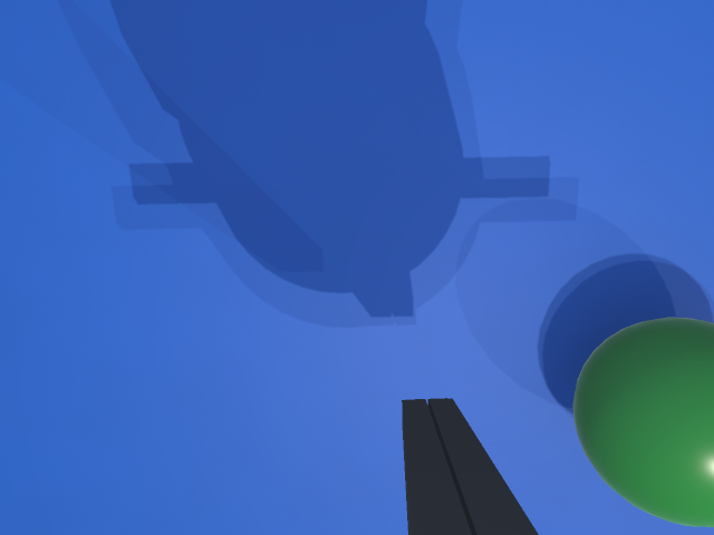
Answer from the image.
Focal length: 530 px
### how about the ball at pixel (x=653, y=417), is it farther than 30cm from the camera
No

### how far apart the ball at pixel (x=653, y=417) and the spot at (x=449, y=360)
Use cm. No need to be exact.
I get 6cm.

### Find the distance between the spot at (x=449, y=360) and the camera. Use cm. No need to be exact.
That's 18cm.

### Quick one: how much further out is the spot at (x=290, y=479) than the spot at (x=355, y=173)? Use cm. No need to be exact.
The gap is 3cm.

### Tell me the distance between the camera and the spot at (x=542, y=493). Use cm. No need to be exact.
The spot at (x=542, y=493) sits about 19cm away.

